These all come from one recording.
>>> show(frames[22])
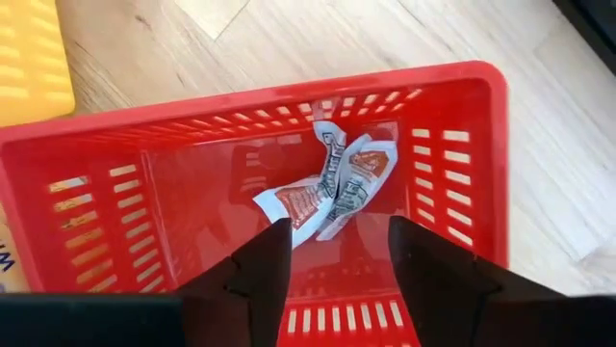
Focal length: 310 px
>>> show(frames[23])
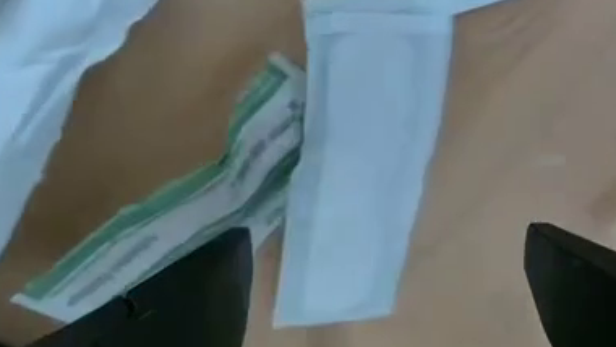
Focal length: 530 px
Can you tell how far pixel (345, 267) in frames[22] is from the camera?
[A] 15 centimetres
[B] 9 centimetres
A
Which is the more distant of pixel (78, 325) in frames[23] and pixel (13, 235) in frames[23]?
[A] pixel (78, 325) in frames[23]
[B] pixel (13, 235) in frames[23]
B
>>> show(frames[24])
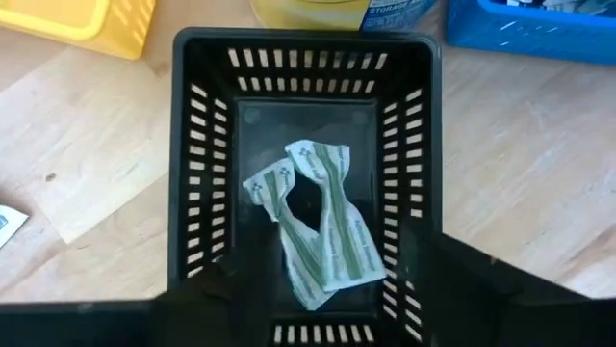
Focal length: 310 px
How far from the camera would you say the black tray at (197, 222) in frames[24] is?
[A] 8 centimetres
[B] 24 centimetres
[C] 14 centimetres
C
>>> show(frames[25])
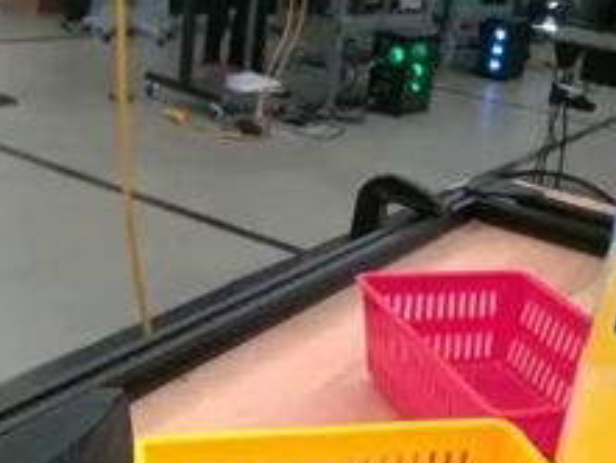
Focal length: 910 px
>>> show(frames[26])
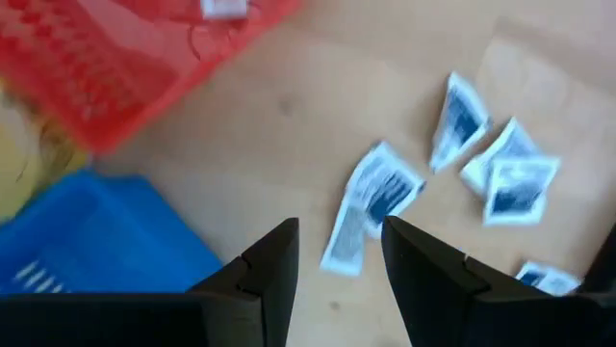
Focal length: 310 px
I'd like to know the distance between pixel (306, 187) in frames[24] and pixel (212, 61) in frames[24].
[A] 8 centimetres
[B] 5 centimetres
A
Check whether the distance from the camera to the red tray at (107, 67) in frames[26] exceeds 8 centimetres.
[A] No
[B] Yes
B
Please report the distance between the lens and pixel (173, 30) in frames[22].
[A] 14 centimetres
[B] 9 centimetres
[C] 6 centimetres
A
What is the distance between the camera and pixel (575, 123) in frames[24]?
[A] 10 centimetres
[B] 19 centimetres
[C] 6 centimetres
B
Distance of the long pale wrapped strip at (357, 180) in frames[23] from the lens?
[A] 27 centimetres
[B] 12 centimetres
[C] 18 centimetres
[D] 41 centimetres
B
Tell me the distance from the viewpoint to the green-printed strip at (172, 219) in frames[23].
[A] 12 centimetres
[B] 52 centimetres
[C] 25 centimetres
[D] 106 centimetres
A
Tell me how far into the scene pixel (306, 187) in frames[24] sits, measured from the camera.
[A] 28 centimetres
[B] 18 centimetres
B
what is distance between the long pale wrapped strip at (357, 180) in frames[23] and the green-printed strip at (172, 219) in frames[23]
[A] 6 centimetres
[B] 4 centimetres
B
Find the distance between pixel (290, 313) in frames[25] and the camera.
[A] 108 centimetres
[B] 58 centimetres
B
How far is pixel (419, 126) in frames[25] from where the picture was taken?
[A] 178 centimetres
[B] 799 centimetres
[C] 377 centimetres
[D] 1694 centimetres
C
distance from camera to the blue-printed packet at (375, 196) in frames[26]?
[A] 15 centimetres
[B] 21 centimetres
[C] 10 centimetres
B
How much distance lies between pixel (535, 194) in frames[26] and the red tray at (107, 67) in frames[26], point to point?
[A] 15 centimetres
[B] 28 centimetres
B
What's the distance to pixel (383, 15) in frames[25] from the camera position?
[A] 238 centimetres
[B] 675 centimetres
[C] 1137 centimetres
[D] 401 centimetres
D
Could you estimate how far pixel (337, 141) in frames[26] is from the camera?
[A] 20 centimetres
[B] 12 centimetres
A
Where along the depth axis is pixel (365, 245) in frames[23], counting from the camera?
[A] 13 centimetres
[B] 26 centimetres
A
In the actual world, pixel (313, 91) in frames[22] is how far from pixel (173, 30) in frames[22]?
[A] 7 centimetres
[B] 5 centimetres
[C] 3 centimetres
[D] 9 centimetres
D
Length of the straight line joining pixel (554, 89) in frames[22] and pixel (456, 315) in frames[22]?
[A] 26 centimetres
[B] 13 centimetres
B
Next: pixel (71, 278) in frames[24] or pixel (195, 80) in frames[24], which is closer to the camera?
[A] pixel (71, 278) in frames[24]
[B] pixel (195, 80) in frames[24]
B
